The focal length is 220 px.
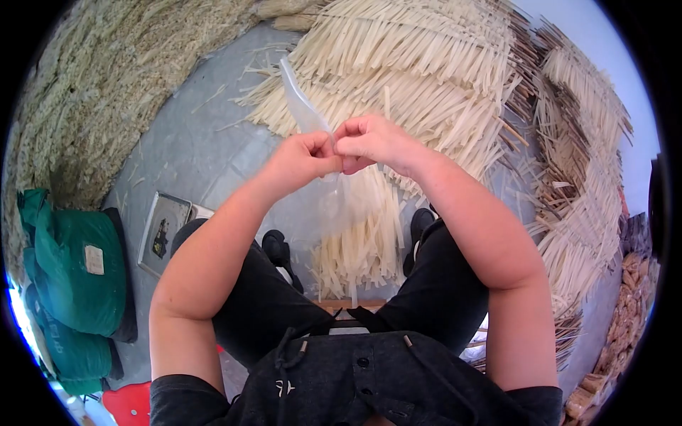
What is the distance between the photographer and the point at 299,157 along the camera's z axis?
0.260m

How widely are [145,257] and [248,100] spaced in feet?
2.793

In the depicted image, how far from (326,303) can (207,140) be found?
0.870m

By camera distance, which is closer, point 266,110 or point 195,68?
point 266,110

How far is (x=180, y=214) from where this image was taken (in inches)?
26.34

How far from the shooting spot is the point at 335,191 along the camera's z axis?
28.96 inches

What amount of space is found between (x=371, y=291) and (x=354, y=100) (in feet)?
2.397

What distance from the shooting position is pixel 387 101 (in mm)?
749

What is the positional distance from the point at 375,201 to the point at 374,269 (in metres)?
0.226

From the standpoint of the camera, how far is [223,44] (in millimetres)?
1032

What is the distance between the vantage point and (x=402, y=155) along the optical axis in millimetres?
233

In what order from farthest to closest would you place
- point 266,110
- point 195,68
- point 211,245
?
point 195,68, point 266,110, point 211,245

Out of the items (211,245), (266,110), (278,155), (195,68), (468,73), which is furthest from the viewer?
(195,68)

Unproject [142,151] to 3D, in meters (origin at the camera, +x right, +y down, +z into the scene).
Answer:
(-1.105, -0.332, 0.856)

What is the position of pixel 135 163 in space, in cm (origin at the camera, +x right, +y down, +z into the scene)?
(-114.8, -26.5, 84.1)

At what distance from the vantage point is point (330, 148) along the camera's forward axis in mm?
285

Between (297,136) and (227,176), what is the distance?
0.657 m

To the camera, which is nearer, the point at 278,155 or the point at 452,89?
the point at 278,155

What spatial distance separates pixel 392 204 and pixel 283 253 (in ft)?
1.325

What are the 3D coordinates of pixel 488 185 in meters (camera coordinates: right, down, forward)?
(0.679, -0.106, 0.780)

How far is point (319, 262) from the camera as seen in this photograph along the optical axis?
0.707 m

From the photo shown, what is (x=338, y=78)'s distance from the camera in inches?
31.48
